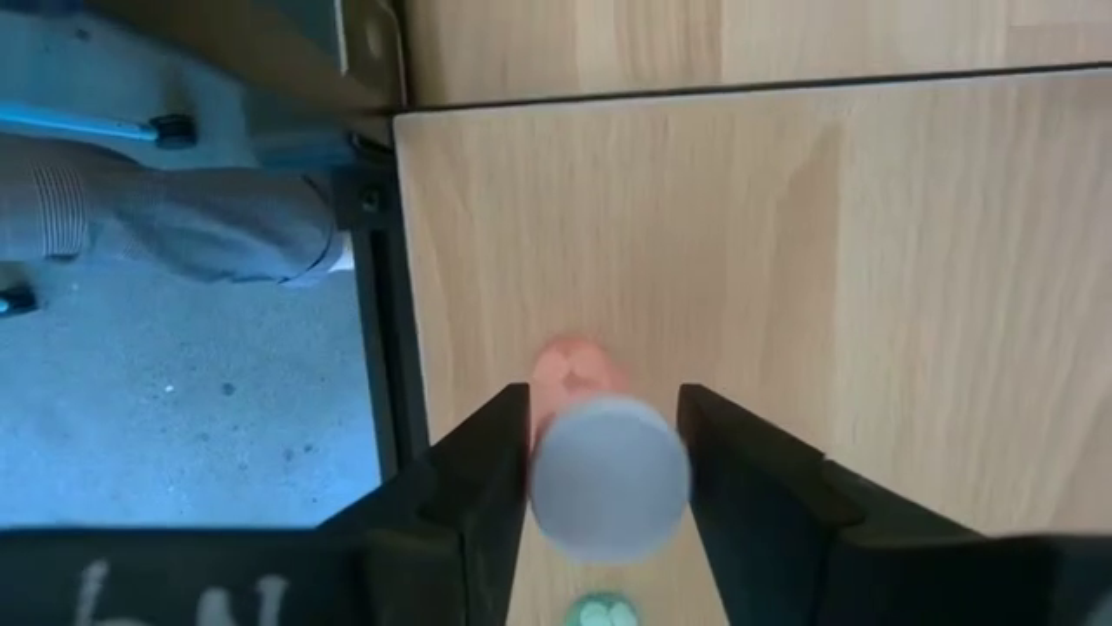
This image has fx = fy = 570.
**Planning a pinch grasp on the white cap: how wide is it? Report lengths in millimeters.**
~25 millimetres

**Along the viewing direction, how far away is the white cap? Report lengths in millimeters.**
~87 millimetres

